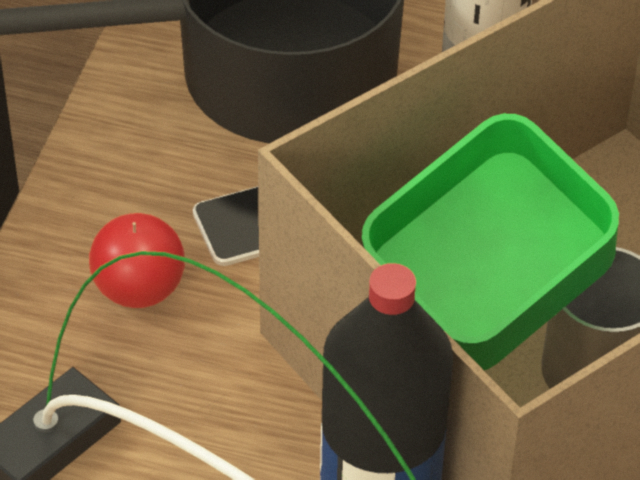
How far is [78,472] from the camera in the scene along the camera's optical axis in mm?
1666

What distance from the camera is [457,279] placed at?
1657 millimetres

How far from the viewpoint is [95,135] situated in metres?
1.897

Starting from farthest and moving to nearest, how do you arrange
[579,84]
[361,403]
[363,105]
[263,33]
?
[263,33] > [579,84] > [363,105] > [361,403]

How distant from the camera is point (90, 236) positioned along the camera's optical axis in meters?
1.821

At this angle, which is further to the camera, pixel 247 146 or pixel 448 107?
pixel 247 146

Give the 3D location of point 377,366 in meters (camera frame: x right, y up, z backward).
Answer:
(0.038, -0.083, -1.414)

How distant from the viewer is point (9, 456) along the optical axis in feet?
5.384

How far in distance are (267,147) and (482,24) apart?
364 millimetres

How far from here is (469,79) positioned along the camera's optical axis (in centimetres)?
169.6

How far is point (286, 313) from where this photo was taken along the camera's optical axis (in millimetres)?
1691

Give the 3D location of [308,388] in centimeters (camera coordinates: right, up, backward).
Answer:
(-0.9, -11.9, -172.1)

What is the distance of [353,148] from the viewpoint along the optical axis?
165.6 centimetres

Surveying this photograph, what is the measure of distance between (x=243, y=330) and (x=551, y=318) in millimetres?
258

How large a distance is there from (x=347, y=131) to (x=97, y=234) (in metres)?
0.244

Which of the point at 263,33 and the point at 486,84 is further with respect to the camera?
the point at 263,33

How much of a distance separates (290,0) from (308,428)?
48.4cm
